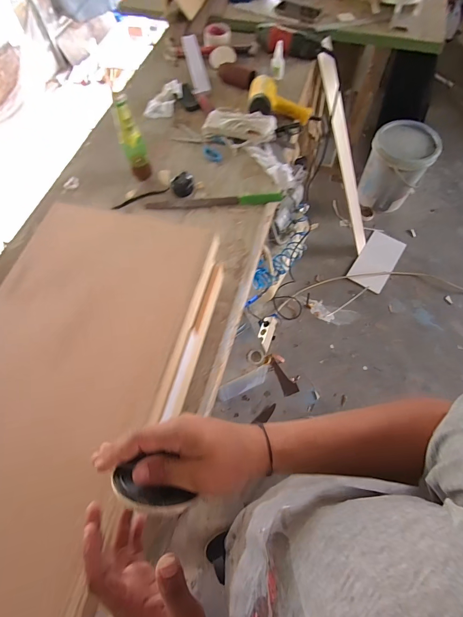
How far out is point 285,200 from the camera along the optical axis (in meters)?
1.278

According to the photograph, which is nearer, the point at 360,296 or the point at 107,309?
the point at 107,309

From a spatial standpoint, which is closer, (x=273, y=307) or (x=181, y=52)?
(x=181, y=52)

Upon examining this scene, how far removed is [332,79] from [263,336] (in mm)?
1050

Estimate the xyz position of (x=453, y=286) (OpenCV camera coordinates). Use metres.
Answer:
(1.124, -0.110, 1.546)

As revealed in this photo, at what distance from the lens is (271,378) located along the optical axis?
1.397 metres

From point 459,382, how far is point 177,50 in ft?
6.034

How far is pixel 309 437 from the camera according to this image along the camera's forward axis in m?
0.289

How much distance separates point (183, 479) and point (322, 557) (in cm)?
11.3

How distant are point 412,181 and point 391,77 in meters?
0.541

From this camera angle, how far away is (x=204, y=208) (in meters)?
0.807

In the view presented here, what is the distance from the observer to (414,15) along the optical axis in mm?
1032

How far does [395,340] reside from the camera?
1.443 m

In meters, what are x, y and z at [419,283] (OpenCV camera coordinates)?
(0.960, -0.126, 1.564)

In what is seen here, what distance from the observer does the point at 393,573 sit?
0.166m

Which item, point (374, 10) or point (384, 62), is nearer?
point (374, 10)

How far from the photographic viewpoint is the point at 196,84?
1050 millimetres

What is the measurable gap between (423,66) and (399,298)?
116.4cm

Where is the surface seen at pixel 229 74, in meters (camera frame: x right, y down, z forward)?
(-0.006, -0.798, 1.041)

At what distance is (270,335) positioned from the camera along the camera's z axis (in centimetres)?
144.8

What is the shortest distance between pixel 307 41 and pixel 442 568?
4.447 ft

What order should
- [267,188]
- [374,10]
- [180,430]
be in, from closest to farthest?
[180,430] → [267,188] → [374,10]

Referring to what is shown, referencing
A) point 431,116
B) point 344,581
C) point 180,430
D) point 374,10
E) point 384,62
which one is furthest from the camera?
point 431,116
